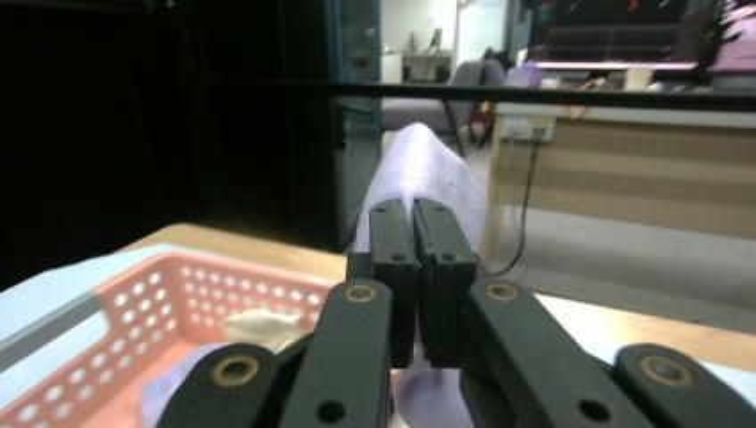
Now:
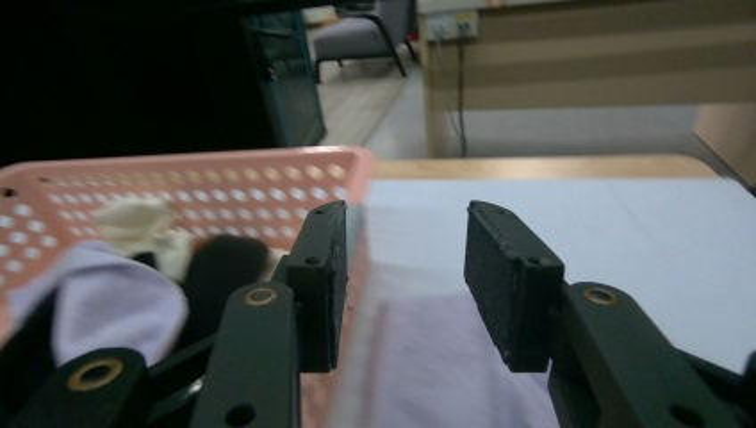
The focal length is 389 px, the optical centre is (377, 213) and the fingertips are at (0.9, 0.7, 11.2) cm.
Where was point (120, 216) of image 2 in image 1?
[251, 322]
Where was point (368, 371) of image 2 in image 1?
out of view
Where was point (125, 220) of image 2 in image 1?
[255, 326]
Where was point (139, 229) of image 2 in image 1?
[265, 335]
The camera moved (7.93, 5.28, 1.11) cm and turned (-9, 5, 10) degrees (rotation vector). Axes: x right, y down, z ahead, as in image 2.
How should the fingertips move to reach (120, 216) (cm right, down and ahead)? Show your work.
Same point in image 1: (251, 322)
Lens distortion: small
With the camera's turn undone = (251, 322) rotated by (9, -5, -10) degrees = (233, 284)
Parallax in x = 233 - 120 = 113 px
Pixels from centre = 233 - 377 = -144 px
Depth = (focal length * move right - pixels from centre * move ahead) / parallax = (389 * 7.93 - (-144) * 1.11) / 113 = (3084.77 - (-159.84)) / 113 = 3244.61 / 113 = 28.7 cm
Right of the camera = (x - centre x) * depth / focal length = (120 - 377) * 28.7 / 389 = -19.0 cm
Down from the camera = (y - centre y) * depth / focal length = (216 - 213) * 28.7 / 389 = 0.2 cm
Offset = (right, down, depth) - fingertips = (-19.0, 0.2, 28.7) - (0.9, 0.7, 11.2) = (-19.9, -0.5, 17.5) cm
Would the fingertips close on that exact spot? no
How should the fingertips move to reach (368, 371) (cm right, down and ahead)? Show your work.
Same point in image 1: out of view, so can't triangulate
Depth by eye ≈ 20.3 cm
Right of the camera = (x - centre x) * depth / focal length = (368 - 377) * 20.3 / 389 = -0.5 cm
Down from the camera = (y - centre y) * depth / focal length = (371 - 213) * 20.3 / 389 = 8.2 cm
Offset = (right, down, depth) - fingertips = (-0.5, 8.2, 20.3) - (0.9, 0.7, 11.2) = (-1.4, 7.5, 9.1) cm
Would the fingertips close on that exact spot? no
